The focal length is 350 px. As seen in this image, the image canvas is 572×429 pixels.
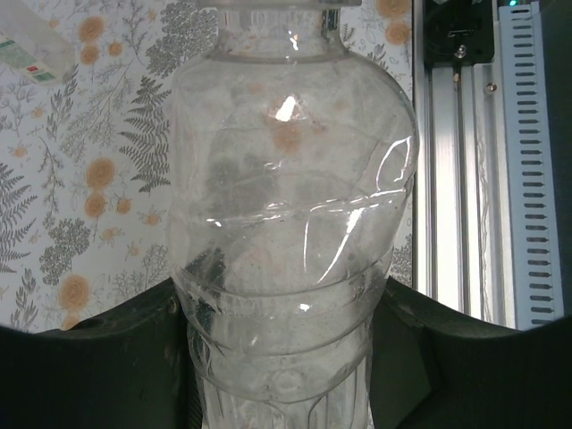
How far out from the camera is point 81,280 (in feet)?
1.35

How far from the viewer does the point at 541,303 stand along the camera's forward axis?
323mm

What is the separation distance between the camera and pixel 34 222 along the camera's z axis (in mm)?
438

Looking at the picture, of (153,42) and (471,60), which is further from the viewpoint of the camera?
(153,42)

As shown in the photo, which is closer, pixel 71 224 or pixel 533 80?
pixel 533 80

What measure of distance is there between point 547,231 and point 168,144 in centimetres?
41.8

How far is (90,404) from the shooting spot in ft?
0.19

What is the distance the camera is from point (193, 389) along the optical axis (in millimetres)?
107

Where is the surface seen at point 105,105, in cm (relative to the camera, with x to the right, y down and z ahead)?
(-23.2, -14.4, 45.4)

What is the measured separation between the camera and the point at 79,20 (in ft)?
1.61

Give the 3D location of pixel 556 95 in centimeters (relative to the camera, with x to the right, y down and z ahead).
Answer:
(28.2, -12.4, 35.8)

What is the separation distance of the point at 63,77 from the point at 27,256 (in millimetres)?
242

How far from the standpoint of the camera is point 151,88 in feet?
1.46

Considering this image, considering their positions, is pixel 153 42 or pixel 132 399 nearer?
pixel 132 399

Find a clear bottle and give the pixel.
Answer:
(290, 223)

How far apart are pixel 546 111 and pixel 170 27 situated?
45.6 centimetres

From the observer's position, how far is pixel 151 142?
0.43 m

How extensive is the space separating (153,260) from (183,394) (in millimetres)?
324
